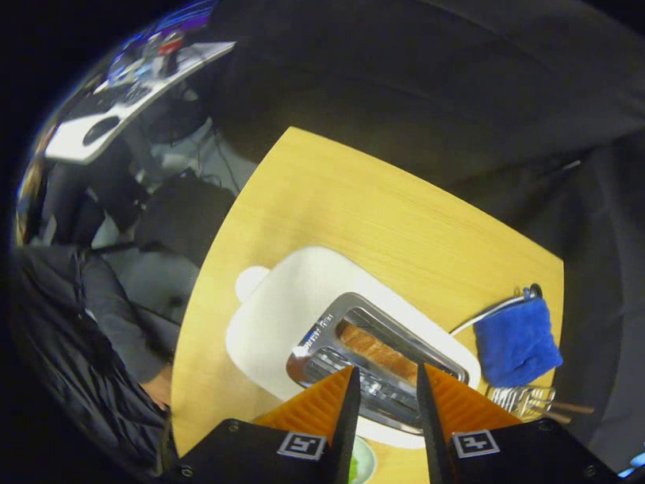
So is the white toaster at pixel (284, 306) further from the camera than 11 cm, would you say?
a. Yes
b. No
Answer:
a
Does the camera see the blue cloth at pixel (517, 343) at a greater distance than the browned bread slice at pixel (378, 351)?
a. Yes
b. No
Answer:
a
Which of these two is further from the camera: pixel (273, 185), pixel (469, 120)?
a. pixel (469, 120)
b. pixel (273, 185)
Answer:
a
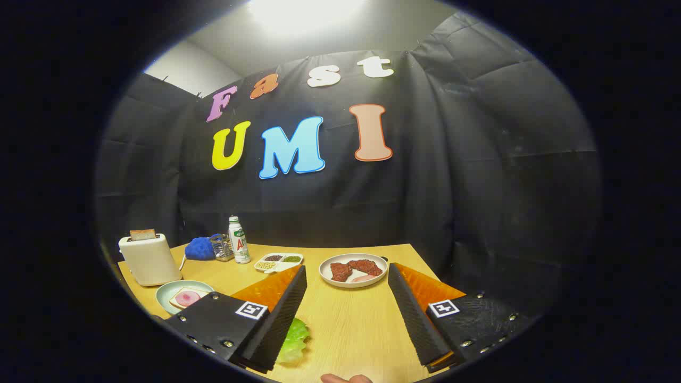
So is pixel (459, 180) further from the camera than 40 cm, would you say?
a. Yes
b. No
Answer:
a
Does the camera see pixel (308, 239) at a greater distance than pixel (384, 317)?
a. No
b. Yes
Answer:
b
Which of these two is further from the camera: pixel (452, 115), pixel (257, 197)?
a. pixel (452, 115)
b. pixel (257, 197)
Answer:
b
